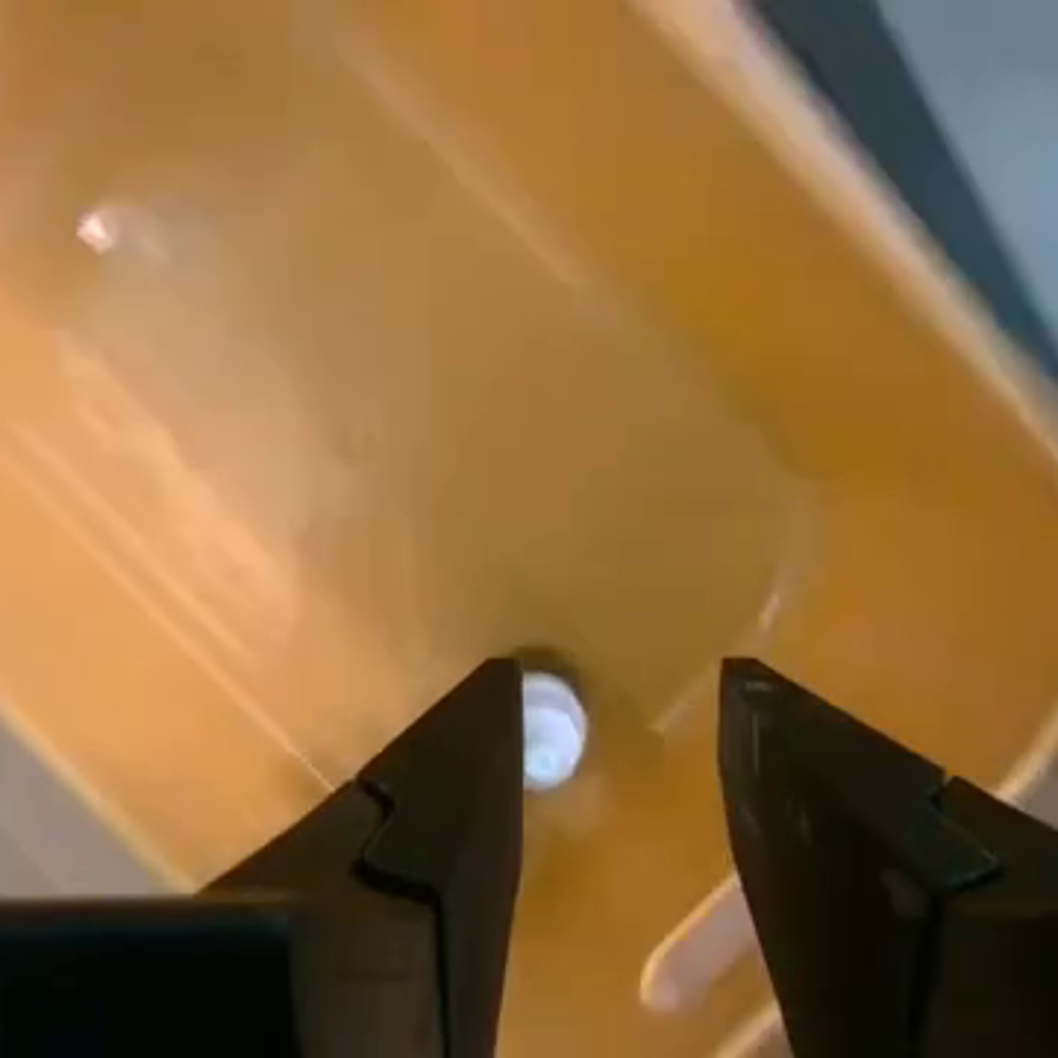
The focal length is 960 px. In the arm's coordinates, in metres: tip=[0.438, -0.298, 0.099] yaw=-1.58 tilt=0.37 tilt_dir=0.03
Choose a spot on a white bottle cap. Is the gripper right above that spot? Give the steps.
White bottle cap: pixel (548, 730)
Spot straight below the gripper: (595, 623)
Error right in the image ≈ -0.010 m
Error up in the image ≈ -0.020 m
Image right, in the arm's axes = (cos(yaw), sin(yaw)) = (cos(-1.58), sin(-1.58)) = (-0.009, -1.000)
Image up, in the arm's axes = (-sin(yaw), cos(yaw)) = (1.000, -0.009)
Move = error right × image right + error up × image up = -0.010 × (-0.009, -1.000) + (-0.020) × (1.000, -0.009) = (-0.020, 0.010) m
Target = tip + move = (0.438, -0.298) + (-0.020, 0.010) = (0.418, -0.288) m
Length of the move = √((-0.020)² + 0.010²) = 0.022 m
Lined up (within 0.02 m)? 0.022 ≥ 0.02, so no
